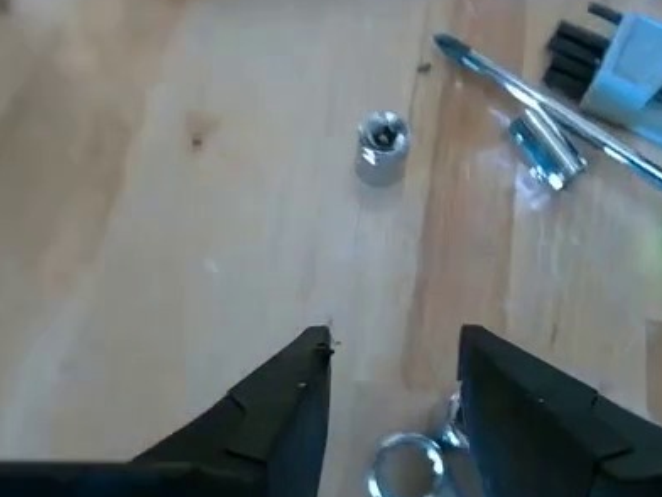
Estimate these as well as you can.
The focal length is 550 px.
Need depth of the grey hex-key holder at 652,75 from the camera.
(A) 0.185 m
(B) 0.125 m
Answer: A
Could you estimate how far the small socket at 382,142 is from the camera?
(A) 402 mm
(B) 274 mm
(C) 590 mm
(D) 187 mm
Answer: D
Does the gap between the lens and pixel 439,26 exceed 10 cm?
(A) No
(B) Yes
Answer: B
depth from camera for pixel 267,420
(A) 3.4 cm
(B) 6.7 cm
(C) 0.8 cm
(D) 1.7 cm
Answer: B
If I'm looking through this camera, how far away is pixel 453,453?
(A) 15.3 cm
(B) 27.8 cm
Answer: A
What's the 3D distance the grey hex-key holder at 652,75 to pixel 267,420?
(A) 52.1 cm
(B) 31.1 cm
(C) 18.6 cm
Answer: C
